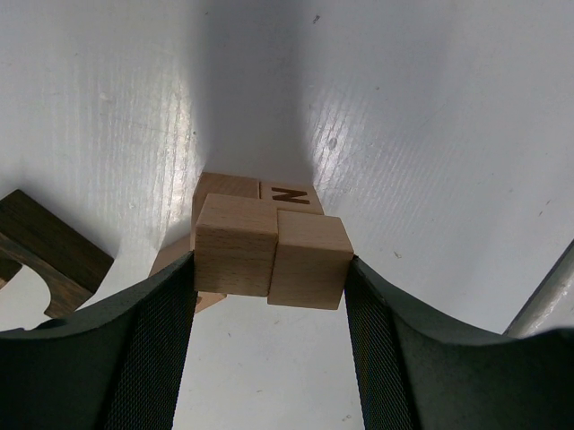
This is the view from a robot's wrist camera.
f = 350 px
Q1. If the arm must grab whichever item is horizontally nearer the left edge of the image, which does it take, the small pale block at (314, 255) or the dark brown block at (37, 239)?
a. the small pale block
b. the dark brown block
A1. b. the dark brown block

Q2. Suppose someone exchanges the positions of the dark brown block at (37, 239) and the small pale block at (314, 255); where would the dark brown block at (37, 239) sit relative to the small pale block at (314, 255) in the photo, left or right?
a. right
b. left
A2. a. right

